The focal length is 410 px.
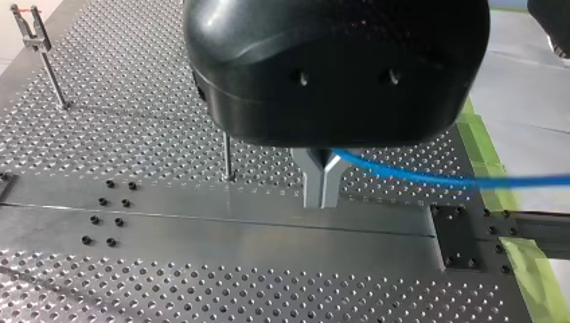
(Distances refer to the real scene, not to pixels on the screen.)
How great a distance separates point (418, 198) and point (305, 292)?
0.23 m

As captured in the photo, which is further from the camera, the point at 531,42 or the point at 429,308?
the point at 531,42

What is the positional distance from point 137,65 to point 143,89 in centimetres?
7.4

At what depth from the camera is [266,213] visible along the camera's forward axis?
0.56 meters

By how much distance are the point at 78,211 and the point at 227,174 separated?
0.652ft

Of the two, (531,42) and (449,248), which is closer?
(449,248)

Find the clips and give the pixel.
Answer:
(32, 31)

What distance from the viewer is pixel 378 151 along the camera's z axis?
65.4cm

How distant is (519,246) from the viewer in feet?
1.81

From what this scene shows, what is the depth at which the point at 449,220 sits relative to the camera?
0.57 metres

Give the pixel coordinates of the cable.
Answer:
(416, 176)

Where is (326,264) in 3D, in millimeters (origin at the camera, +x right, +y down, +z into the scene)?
(47, 117, 510)

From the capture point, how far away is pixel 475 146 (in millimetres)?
680

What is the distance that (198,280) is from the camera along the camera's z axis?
48.4 cm

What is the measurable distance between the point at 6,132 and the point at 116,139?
0.16 meters

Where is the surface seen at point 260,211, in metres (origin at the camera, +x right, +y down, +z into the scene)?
(-0.039, 0.056, 0.555)

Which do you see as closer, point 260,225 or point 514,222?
point 260,225

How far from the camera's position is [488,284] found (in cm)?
51.1

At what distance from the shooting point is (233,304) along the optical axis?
467 mm
